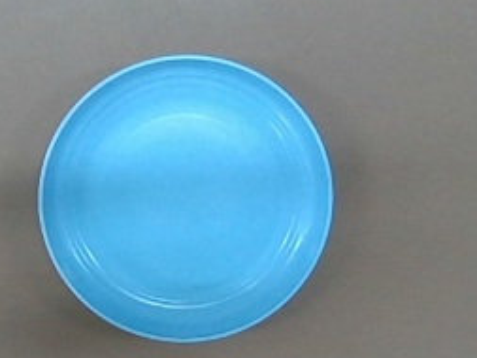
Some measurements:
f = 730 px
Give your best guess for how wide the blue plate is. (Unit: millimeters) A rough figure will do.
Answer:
Approximately 197 millimetres
